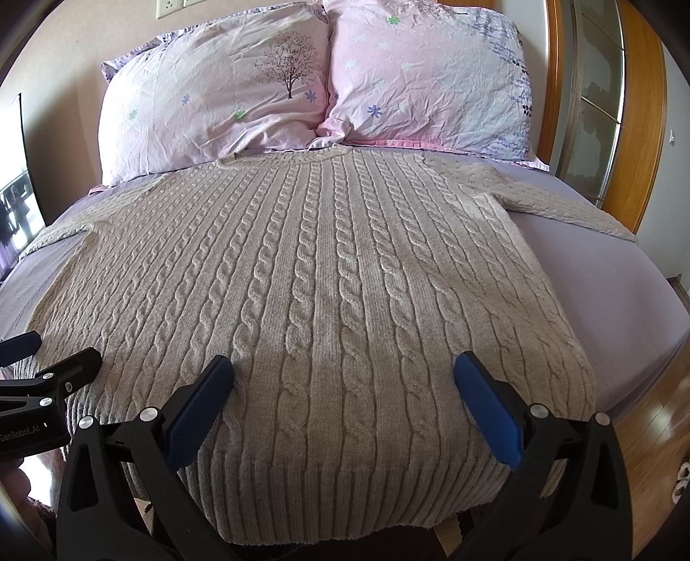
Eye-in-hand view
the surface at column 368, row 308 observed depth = 137 mm
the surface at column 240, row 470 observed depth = 78 mm
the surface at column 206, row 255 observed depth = 178 mm
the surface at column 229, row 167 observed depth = 351 mm
